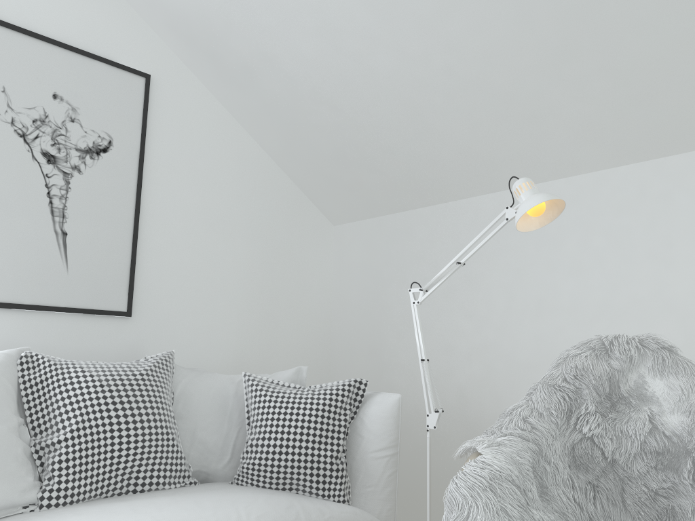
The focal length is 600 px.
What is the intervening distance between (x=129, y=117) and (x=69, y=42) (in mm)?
361

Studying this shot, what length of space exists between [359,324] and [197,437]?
124 centimetres

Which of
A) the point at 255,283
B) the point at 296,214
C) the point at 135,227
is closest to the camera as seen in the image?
the point at 135,227

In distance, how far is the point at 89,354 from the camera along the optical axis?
2.37 meters

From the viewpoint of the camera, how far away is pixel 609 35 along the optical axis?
1.90 m

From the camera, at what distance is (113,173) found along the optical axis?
8.21 feet

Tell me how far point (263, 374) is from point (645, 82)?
1701 mm

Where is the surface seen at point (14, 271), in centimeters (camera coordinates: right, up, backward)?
(-122, -4, -220)

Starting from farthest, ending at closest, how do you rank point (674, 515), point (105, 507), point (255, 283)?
point (255, 283)
point (105, 507)
point (674, 515)

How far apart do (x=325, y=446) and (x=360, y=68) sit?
145 centimetres

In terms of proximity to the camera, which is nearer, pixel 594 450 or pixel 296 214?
pixel 594 450

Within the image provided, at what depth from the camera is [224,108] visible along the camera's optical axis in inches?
116

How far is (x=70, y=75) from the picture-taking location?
2.42 metres

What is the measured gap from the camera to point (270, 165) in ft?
10.2

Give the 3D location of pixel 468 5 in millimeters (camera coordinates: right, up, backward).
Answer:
(404, 853, -2008)

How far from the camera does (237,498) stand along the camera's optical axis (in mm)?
1805

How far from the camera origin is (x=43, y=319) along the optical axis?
2265 millimetres

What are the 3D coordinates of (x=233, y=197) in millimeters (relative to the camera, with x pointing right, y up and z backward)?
(-553, 309, -2930)

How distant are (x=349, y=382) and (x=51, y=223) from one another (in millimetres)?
1293

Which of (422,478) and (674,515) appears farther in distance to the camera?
(422,478)

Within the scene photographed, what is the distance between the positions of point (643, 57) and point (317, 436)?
1.61m

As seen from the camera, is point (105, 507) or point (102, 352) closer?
point (105, 507)

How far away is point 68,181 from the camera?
2.37 metres
